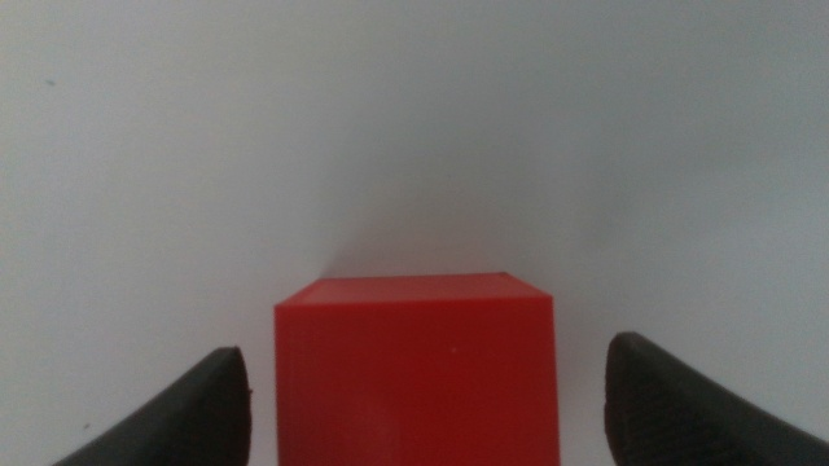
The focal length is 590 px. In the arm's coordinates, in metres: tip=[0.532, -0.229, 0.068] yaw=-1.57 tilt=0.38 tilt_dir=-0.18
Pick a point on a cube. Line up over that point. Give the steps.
Cube: at (415, 369)
Spot straight below the gripper: (431, 379)
Error right in the picture ≈ -0.003 m
Error up in the picture ≈ 0.002 m
Picture right, in the arm's axes = (cos(yaw), sin(yaw)) = (cos(-1.57), sin(-1.57)) = (0.001, -1.000)
Picture up, in the arm's axes = (-sin(yaw), cos(yaw)) = (1.000, 0.001)
Move = error right × picture right + error up × picture up = -0.003 × (0.001, -1.000) + 0.002 × (1.000, 0.001) = (0.002, 0.003) m
Target = tip + move = (0.532, -0.229) + (0.002, 0.003) = (0.534, -0.226) m
Length of the move = √(0.002² + 0.003²) = 0.004 m
Lined up before moving (within 0.02 m)? 0.004 < 0.02, so yes
